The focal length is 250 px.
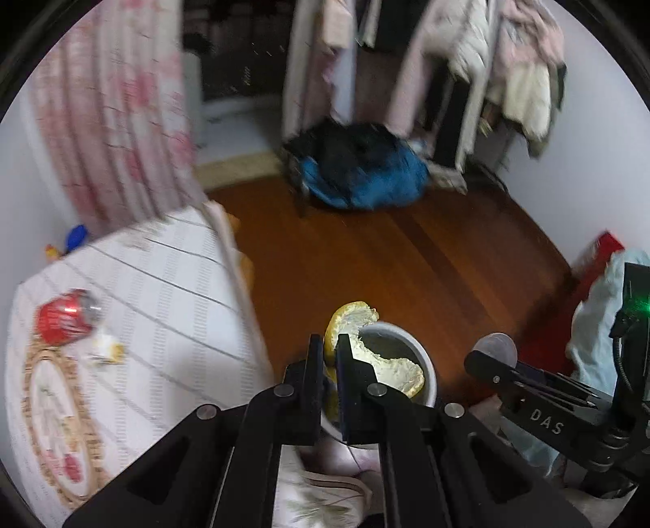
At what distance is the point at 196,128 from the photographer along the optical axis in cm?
122.9

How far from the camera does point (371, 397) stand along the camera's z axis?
0.07 m

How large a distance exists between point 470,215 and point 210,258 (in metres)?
1.39

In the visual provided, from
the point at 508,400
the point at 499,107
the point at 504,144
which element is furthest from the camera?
the point at 504,144

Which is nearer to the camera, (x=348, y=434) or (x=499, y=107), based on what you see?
(x=348, y=434)

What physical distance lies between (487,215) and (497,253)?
33.3 cm

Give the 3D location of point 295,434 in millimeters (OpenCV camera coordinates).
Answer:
(-10, 48, 64)

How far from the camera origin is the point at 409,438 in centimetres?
5.4

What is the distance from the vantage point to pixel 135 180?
2.303 ft

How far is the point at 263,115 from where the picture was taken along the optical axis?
178.5cm

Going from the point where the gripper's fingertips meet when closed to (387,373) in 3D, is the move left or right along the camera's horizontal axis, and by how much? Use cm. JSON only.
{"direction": "right", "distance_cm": 3.9}

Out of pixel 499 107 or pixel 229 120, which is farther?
pixel 229 120

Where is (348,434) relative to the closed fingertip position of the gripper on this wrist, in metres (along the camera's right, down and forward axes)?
(0.006, 0.013, -0.066)

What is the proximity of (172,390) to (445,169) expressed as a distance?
63.45 inches

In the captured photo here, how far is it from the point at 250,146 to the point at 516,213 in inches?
74.34

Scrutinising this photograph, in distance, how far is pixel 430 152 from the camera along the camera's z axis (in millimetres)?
1027

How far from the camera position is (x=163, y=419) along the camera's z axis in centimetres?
20.1

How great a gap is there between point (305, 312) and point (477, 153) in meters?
1.74

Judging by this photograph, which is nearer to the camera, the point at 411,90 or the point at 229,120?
the point at 411,90

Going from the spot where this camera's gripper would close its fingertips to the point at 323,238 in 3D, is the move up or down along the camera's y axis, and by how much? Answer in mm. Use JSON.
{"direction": "up", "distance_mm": 186}

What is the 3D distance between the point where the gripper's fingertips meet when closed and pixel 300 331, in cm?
64.8

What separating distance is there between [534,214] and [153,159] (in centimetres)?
219.7

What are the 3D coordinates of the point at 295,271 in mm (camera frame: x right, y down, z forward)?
(-115, -18, 883)

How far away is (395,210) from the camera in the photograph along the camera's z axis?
1.15m

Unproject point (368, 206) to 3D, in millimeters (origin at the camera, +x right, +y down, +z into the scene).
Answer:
(175, -298, 1035)

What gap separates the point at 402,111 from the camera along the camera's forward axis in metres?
0.76

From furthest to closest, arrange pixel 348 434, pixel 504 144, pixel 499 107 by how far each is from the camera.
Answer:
1. pixel 504 144
2. pixel 499 107
3. pixel 348 434
